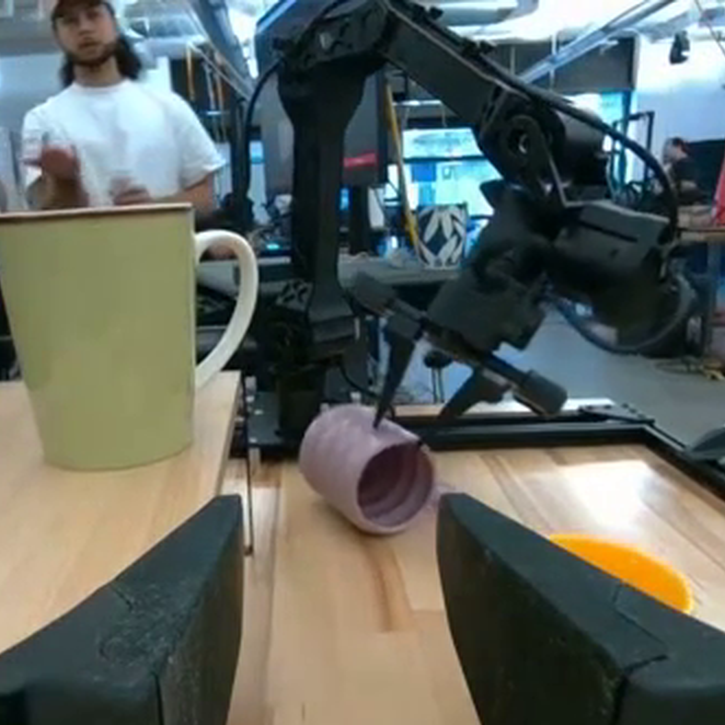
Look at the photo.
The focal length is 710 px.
With y pointing up, when moving the mouse from the handle to the lavender mug, is the vertical offset negative or positive? -> Negative.
Suppose two grippers wait at opposite side edges of the image. Which one, right or left, has the shorter reach to the handle? -> Left.
Is the handle most distant from the left or right edge of the photo? -> Right.
Once the picture is rotated 180 degrees, which would have the smaller top-origin y pixel value, the lavender mug or the handle? -> The lavender mug.
